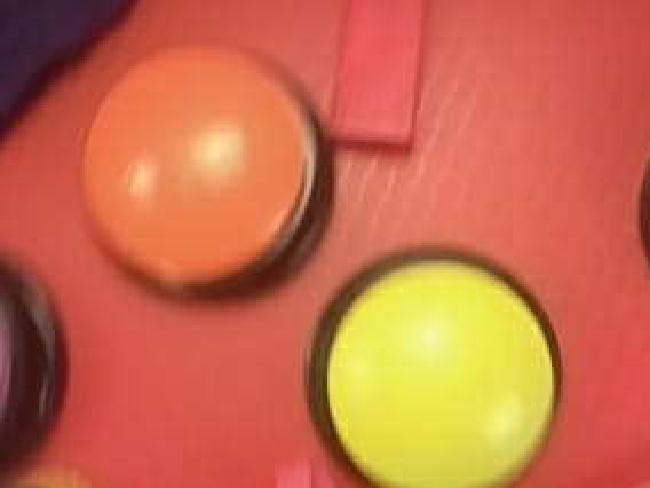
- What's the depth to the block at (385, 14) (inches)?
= 10.8
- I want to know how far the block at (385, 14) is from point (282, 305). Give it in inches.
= 4.4
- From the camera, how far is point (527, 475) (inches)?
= 10.2
